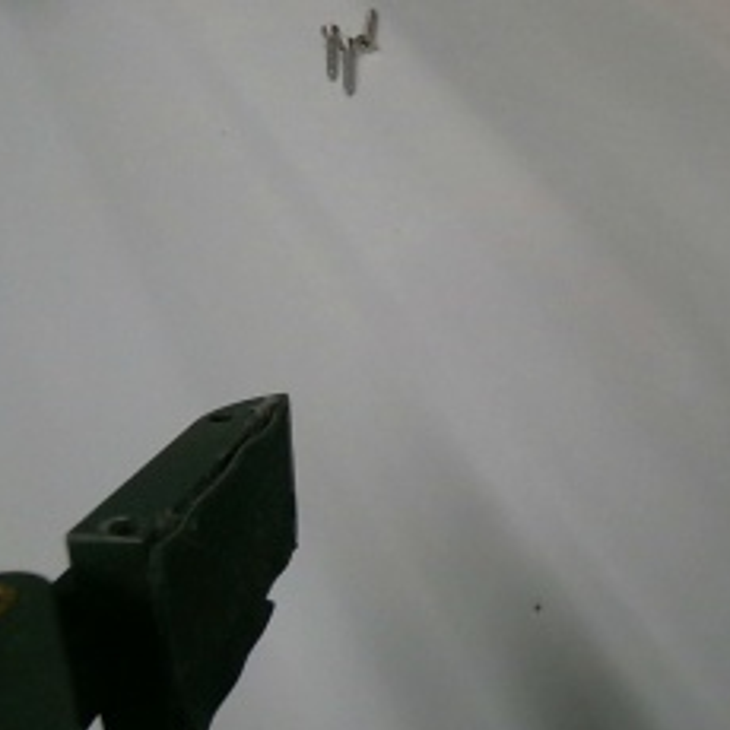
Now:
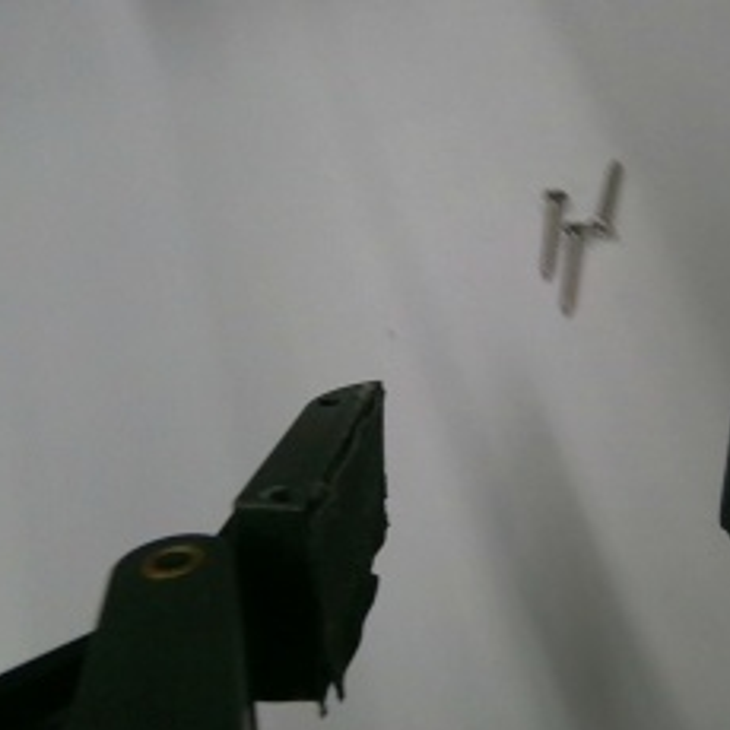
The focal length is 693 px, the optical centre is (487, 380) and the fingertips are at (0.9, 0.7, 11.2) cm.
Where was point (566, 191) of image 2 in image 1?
[337, 24]
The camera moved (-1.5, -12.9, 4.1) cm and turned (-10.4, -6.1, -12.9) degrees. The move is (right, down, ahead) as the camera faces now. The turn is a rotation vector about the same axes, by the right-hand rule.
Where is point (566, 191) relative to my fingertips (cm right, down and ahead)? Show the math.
Same point in image 1: (337, 24)
Lens distortion: small
With the camera's turn undone = (337, 24) rotated by (10.4, 6.1, 12.9) degrees = (506, -167)
Disparity in y = -167 - 191 = -358 px
Pixels from centre = -167 - 380 = -547 px
Depth = (focal length * move down - pixels from centre * move ahead) / disparity = (693 * (-12.9) - (-547) * 4.1) / (-358) = (-8939.7 - (-2242.7)) / (-358) = -6697 / (-358) = 18.7 cm
Right of the camera = (x - centre x) * depth / focal length = (566 - 487) * 18.7 / 693 = 2.1 cm
Down from the camera = (y - centre y) * depth / focal length = (191 - 380) * 18.7 / 693 = -5.1 cm
From the fingertips = (right, down, depth) - fingertips = (2.1, -5.1, 18.7) - (0.9, 0.7, 11.2) = (1.2, -5.8, 7.5) cm
Between the fingers? no
